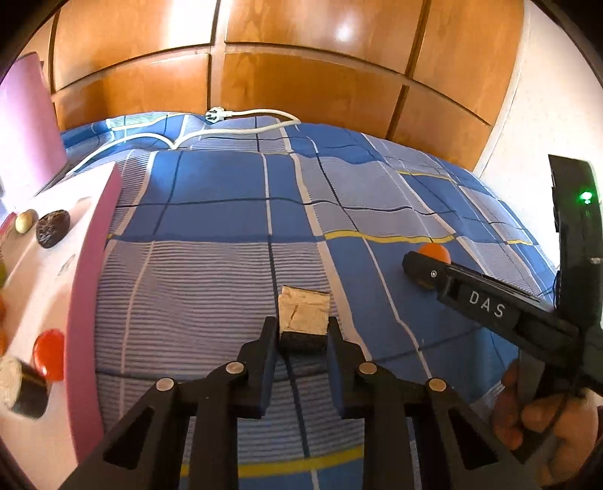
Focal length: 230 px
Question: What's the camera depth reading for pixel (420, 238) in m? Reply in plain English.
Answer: Measured from the camera, pixel (420, 238) is 0.212 m away.

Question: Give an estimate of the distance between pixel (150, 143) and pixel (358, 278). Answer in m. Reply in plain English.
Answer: Taking depth into account, pixel (150, 143) and pixel (358, 278) are 0.361 m apart.

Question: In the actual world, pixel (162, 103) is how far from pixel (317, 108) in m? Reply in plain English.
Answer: Pixel (162, 103) and pixel (317, 108) sit about 0.303 m from each other.

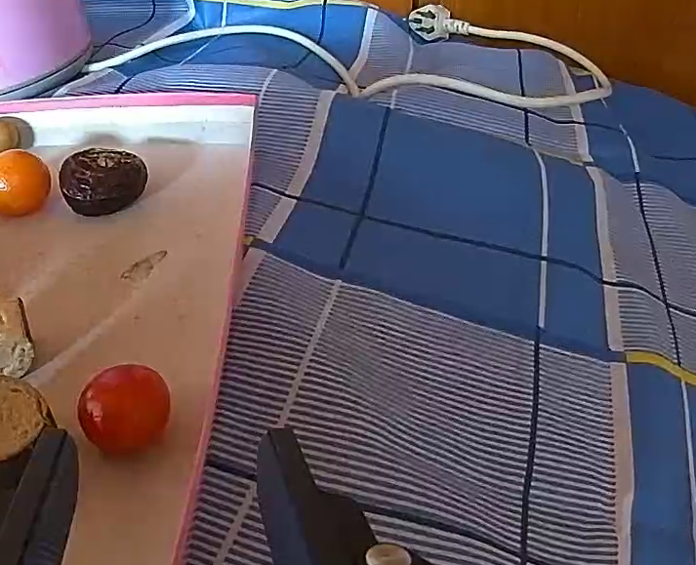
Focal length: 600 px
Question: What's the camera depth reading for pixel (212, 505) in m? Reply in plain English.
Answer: Measured from the camera, pixel (212, 505) is 0.177 m away.

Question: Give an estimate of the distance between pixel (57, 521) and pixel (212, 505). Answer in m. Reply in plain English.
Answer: Taking depth into account, pixel (57, 521) and pixel (212, 505) are 0.096 m apart.

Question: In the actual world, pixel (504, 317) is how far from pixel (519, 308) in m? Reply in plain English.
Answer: Pixel (504, 317) and pixel (519, 308) sit about 0.011 m from each other.

